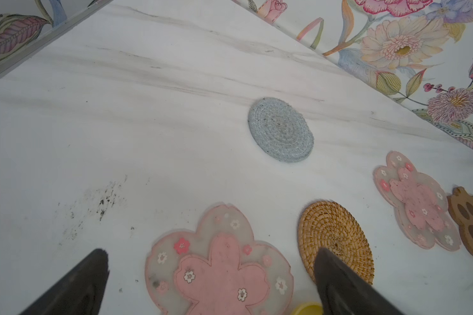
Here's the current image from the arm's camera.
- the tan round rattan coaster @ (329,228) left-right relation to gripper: right
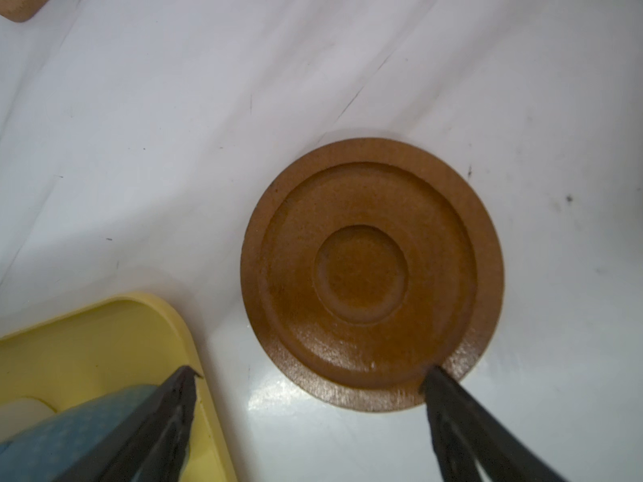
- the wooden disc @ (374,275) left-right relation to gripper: right
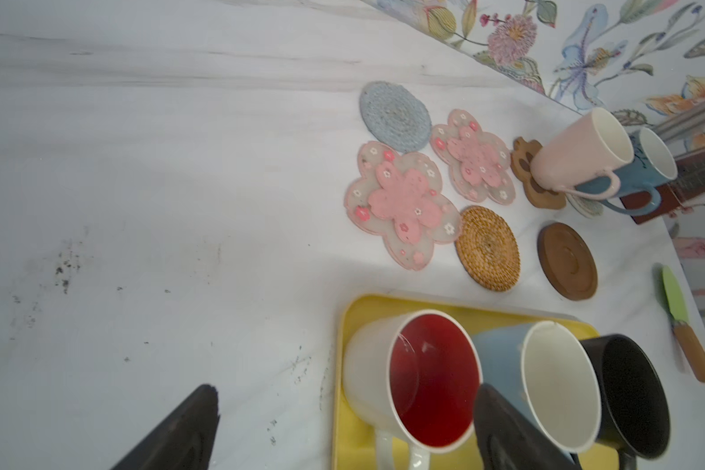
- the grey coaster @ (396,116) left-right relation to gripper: right
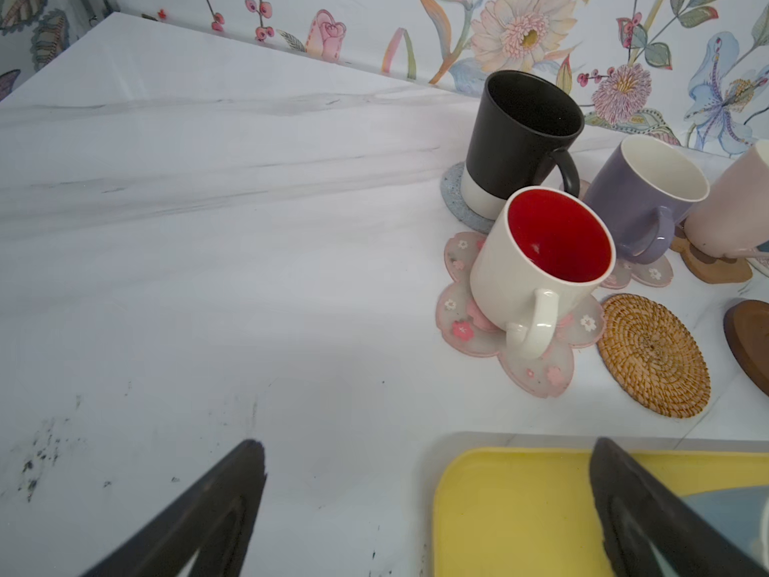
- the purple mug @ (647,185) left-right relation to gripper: right
